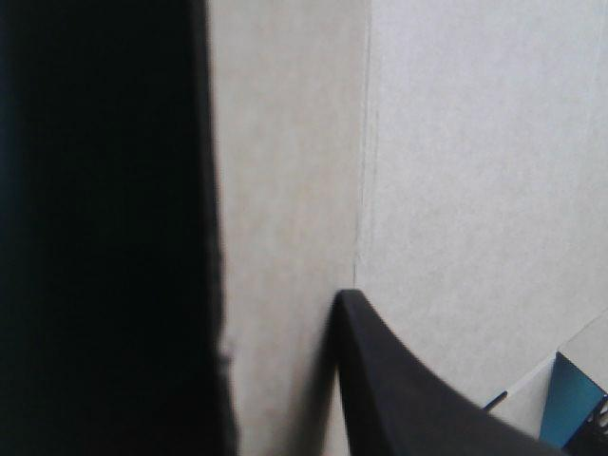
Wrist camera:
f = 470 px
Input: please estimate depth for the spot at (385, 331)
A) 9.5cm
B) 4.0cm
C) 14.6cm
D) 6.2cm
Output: A
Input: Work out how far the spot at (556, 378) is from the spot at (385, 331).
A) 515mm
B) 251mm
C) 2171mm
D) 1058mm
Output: B
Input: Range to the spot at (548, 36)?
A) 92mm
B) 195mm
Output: B
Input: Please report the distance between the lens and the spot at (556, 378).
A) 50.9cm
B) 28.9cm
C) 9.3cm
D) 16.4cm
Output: B
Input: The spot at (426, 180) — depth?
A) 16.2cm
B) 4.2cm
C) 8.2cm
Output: A
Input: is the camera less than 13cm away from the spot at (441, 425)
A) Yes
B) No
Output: A
